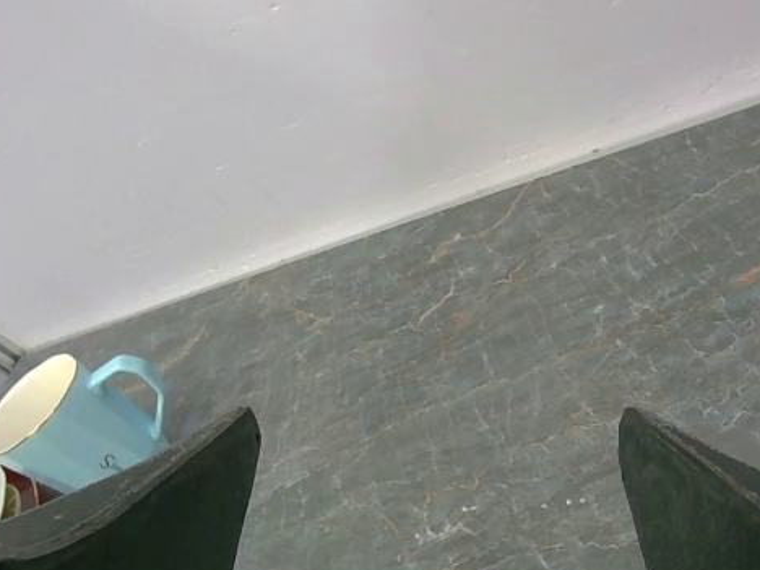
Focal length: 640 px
**Approach-axis distance from fingertips to the light blue mug, please. Measure in cm.**
14.7

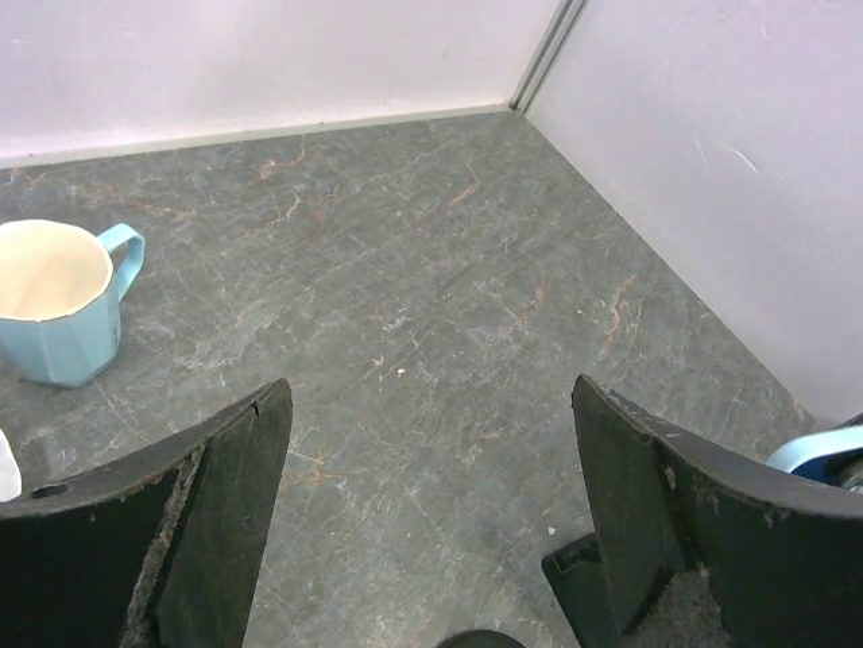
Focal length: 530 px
**Approach-axis distance from fingertips to the pale blue mug, please. Measure in cm.**
17.0

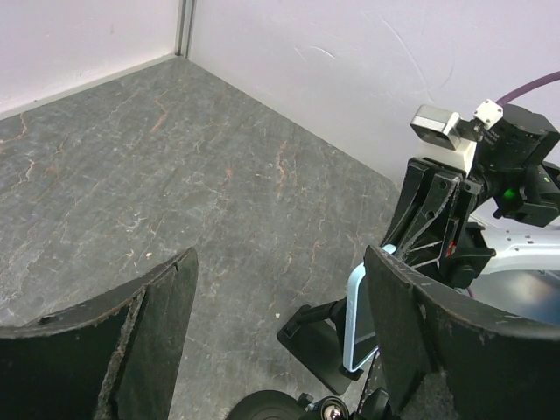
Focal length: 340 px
**Approach-axis distance from fingertips to the phone, please. Measure in cm.**
4.7

